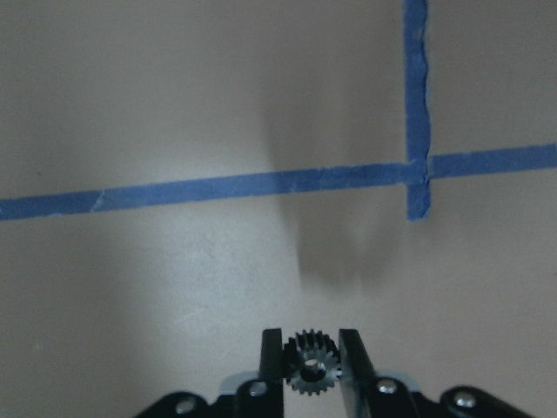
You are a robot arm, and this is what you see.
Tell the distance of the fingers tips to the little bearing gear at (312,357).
0.9 inches.
